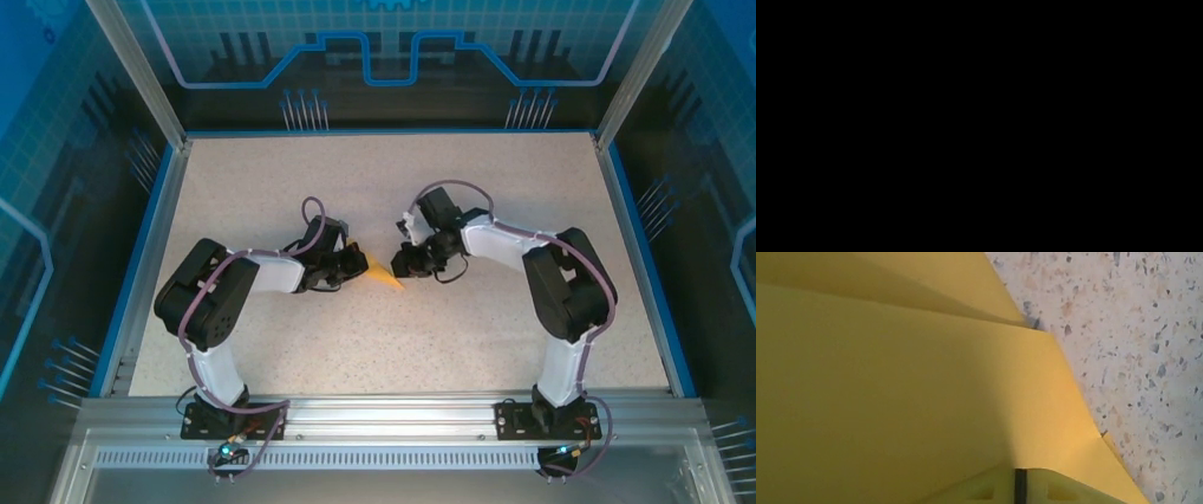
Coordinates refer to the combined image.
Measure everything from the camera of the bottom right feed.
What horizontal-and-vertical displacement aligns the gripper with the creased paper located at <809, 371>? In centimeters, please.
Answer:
3.0 cm to the left; 3.6 cm up
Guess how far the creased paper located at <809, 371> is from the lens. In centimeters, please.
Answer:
6.6 cm
